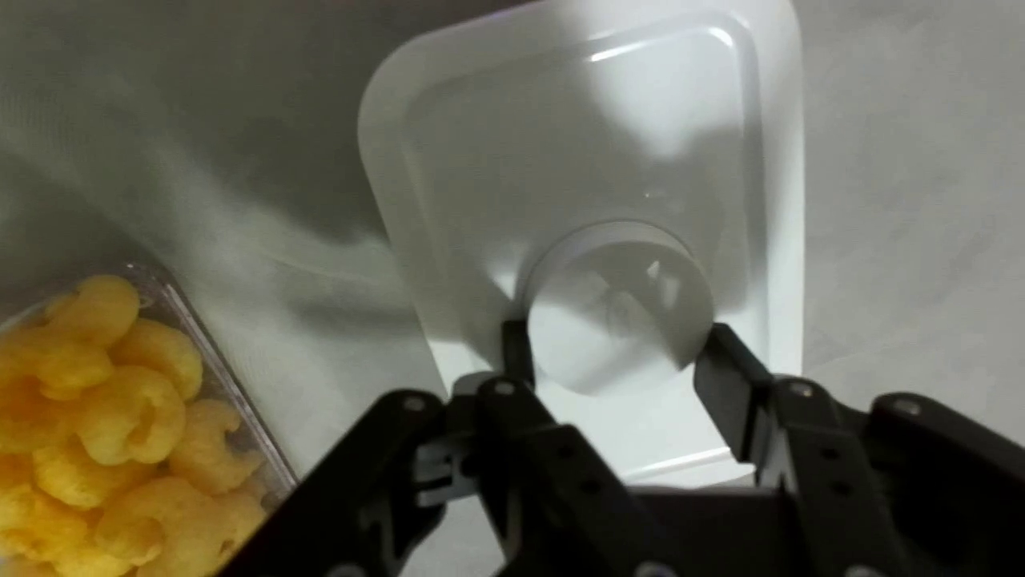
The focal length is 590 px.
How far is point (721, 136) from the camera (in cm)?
14.6
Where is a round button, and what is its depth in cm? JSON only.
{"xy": [617, 295], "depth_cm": 15.0}
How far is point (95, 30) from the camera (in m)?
0.164
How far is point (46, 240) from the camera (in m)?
0.189
